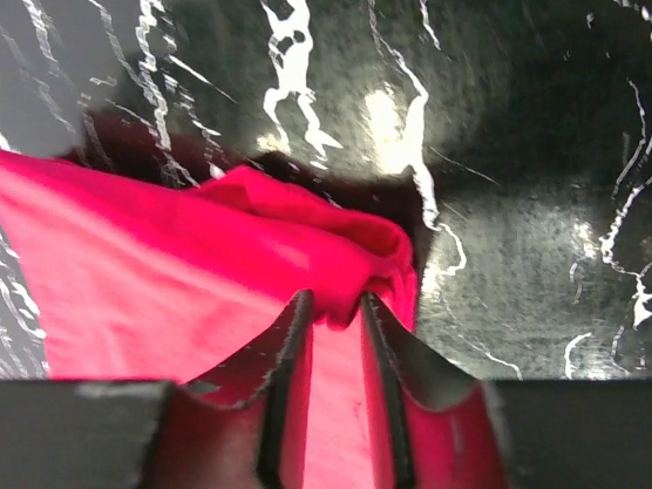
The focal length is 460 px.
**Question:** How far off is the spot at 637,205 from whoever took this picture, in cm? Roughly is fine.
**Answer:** 13 cm.

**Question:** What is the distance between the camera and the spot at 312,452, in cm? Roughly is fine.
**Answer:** 22 cm.

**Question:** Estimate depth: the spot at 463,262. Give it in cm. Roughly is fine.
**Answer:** 17 cm.

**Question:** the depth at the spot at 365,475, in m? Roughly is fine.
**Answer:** 0.22 m.

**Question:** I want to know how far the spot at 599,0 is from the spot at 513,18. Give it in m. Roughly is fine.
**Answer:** 0.02 m.

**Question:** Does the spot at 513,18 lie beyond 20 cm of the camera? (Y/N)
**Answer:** N.

